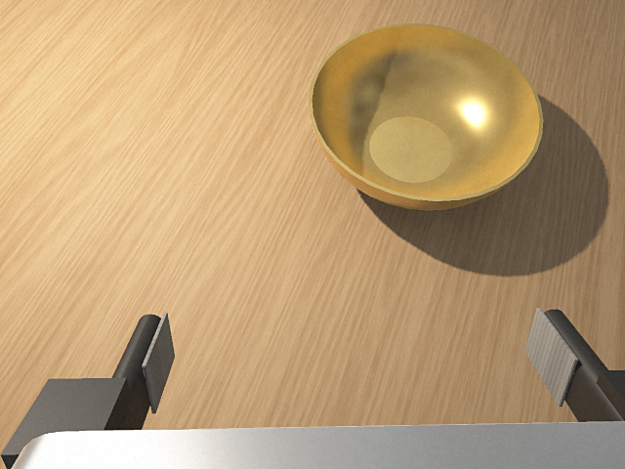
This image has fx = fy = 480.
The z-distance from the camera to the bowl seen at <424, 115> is 46.8 cm.
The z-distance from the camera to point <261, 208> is 42.3 cm.
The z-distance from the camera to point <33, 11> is 54.3 cm.
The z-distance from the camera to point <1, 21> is 53.5 cm.
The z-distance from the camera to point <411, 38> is 45.0 cm.
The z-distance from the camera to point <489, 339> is 37.0 cm.
